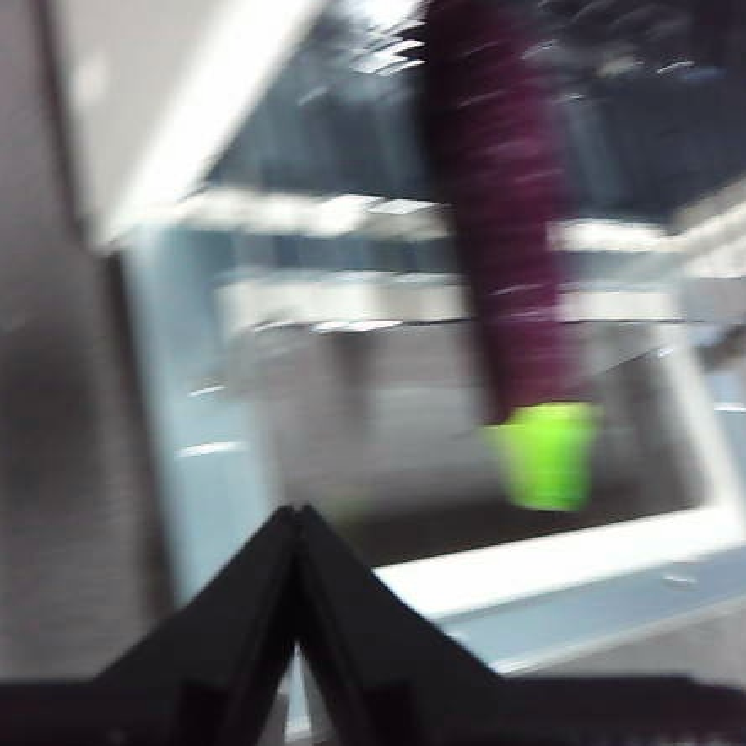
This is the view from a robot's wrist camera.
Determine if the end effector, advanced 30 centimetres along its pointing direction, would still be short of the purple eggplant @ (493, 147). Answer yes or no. no
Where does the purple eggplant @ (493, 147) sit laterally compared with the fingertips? Something like 63 millimetres to the right.
